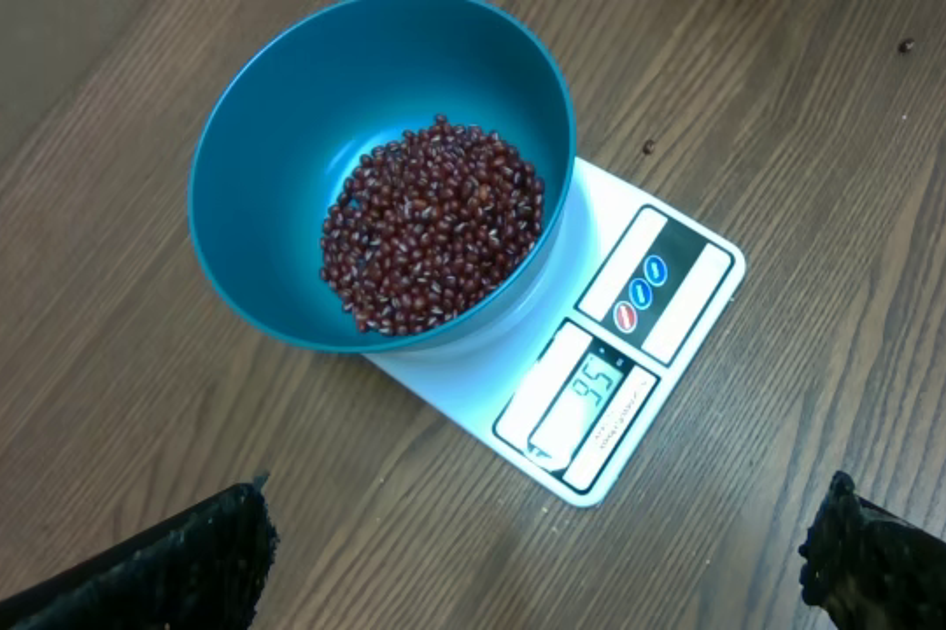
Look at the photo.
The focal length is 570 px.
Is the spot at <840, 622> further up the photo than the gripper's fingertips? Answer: No.
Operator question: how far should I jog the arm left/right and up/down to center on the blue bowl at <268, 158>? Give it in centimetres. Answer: Left by 13.7 cm / up by 2.1 cm.
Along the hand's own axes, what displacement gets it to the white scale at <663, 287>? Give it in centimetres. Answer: Right by 5.6 cm / down by 4.0 cm / forward by 19.2 cm.
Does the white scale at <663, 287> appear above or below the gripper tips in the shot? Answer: Above.
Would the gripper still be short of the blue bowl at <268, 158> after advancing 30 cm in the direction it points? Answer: No.
